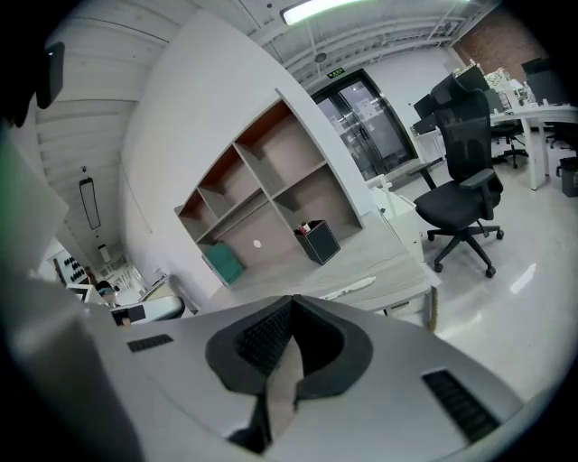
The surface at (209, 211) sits 78.7 centimetres from the camera.
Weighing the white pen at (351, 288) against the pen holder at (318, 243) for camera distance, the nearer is the white pen.
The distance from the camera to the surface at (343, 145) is 47.8 centimetres.
